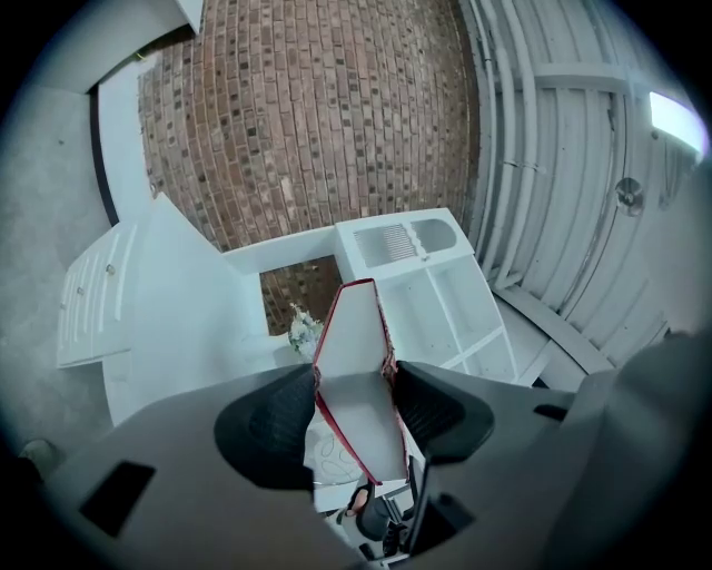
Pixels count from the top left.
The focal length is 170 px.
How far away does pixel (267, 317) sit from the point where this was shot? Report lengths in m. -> 1.173 m
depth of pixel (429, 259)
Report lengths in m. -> 0.739 m
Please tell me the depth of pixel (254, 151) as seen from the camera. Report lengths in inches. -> 25.4 in
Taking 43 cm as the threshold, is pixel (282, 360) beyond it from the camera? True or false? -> True
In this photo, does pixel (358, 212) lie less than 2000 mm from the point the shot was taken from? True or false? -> True
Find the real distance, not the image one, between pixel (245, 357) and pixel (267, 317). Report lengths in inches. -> 24.5 in
